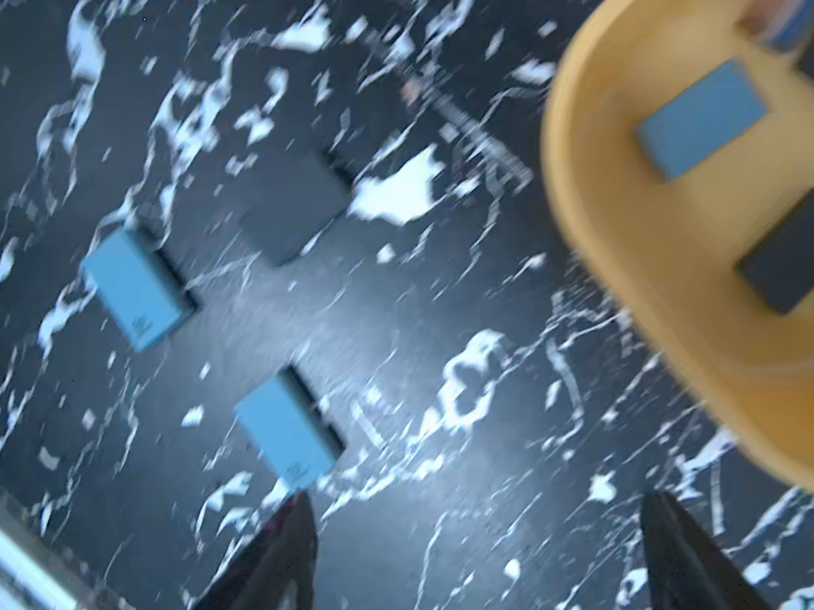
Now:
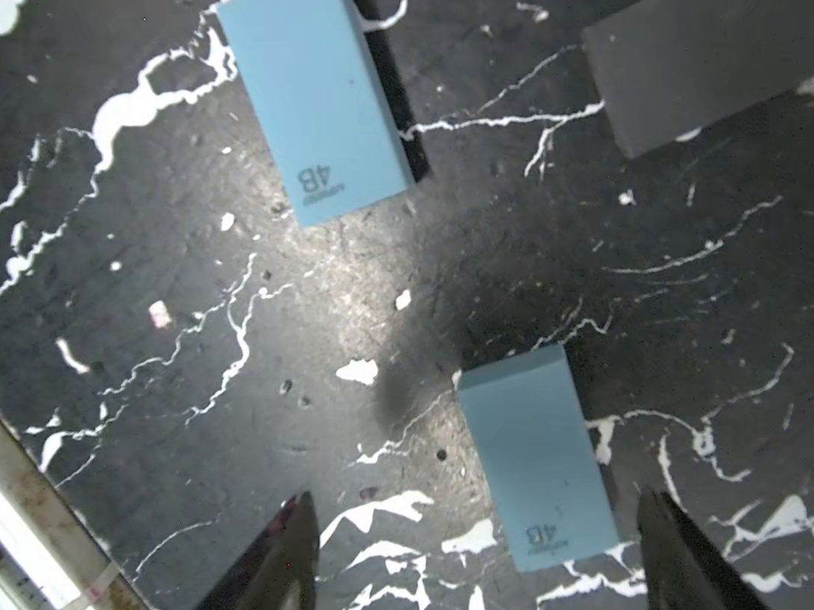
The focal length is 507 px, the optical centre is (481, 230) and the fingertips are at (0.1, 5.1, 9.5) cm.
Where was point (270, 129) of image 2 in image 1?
[117, 308]
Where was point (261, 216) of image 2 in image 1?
[126, 352]
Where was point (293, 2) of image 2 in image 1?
[112, 251]
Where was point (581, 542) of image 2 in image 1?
[316, 468]
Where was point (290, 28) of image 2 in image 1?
[116, 260]
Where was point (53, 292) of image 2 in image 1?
[33, 426]
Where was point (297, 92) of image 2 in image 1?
[122, 288]
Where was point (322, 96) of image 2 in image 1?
[133, 287]
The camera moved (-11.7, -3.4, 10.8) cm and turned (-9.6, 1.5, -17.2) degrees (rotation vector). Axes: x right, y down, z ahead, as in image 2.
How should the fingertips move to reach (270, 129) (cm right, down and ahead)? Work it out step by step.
Same point in image 1: (117, 308)
Lens distortion: small
With the camera's turn undone = (117, 308) rotated by (9.6, -1.5, 17.2) degrees = (100, 109)
Parallax in x = 100 − 270 = -170 px
Pixels from centre = 100 − 481 = -381 px
Depth = (focal length × move right − pixels from centre × move ahead) / parallax = (507 × (-11.7) − (-381) × 10.8) / (-170) = (-5931.9 − (-4114.8)) / (-170) = -1817.1 / (-170) = 10.7 cm
Right of the camera = (x − centre x) × depth / focal length = (270 − 481) × 10.7 / 507 = -4.5 cm
Down from the camera = (y − centre y) × depth / focal length = (129 − 230) × 10.7 / 507 = -2.1 cm
From the fingertips = (right, down, depth) − fingertips = (-4.5, -2.1, 10.7) − (0.1, 5.1, 9.5) = (-4.6, -7.2, 1.2) cm
Between the fingers? no
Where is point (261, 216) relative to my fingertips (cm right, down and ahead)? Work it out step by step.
Same point in image 1: (126, 352)
Lens distortion: small
With the camera's turn undone = (126, 352) rotated by (9.6, -1.5, 17.2) degrees = (101, 155)
Parallax in x = 101 − 261 = -160 px
Pixels from centre = 101 − 481 = -380 px
Depth = (focal length × move right − pixels from centre × move ahead) / parallax = (507 × (-11.7) − (-380) × 10.8) / (-160) = (-5931.9 − (-4104)) / (-160) = -1827.9 / (-160) = 11.4 cm
Right of the camera = (x − centre x) × depth / focal length = (261 − 481) × 11.4 / 507 = -4.9 cm
Down from the camera = (y − centre y) × depth / focal length = (216 − 230) × 11.4 / 507 = -0.3 cm
From the fingertips = (right, down, depth) − fingertips = (-4.9, -0.3, 11.4) − (0.1, 5.1, 9.5) = (-5.0, -5.4, 1.9) cm
Between the fingers? no
